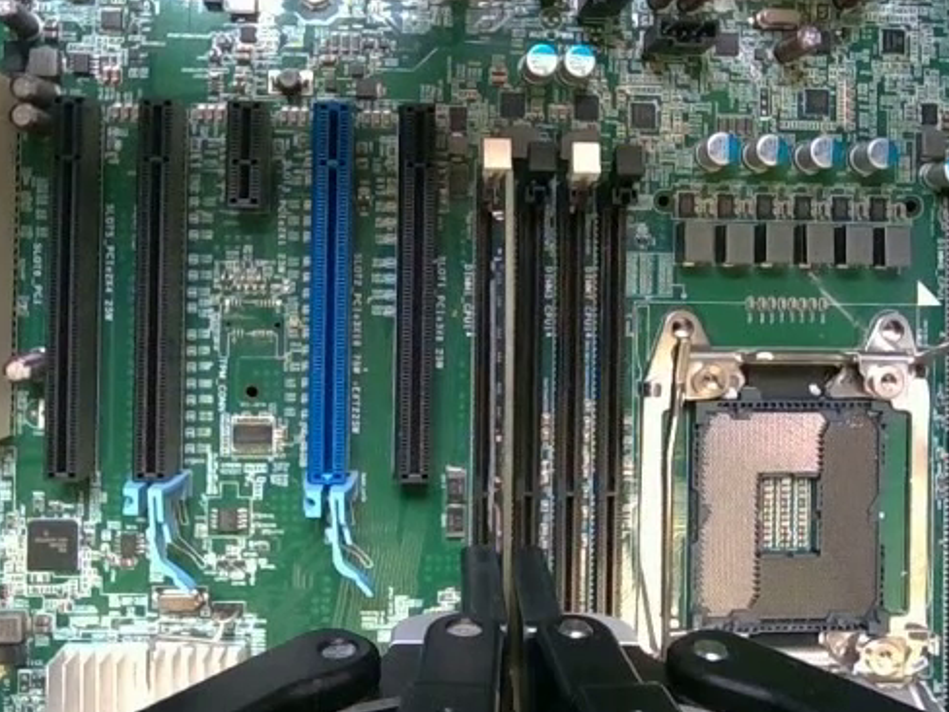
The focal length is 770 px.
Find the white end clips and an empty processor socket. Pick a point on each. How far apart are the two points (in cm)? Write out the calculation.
White end clips: pixel (496, 158), depth ~ 17.5 cm
Empty processor socket: pixel (796, 518), depth ~ 19.5 cm
Offset in the image plane ~ 11.9 cm
Depth offset = 19.5 - 17.5 = 2.0 cm
Distance = sqrt(offset in the image plane**2 + depth offset**2) = sqrt(11.9**2 + 2.0**2) = 12.1 cm
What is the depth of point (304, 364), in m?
0.19
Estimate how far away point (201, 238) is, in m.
0.19
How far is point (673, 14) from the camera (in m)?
0.19
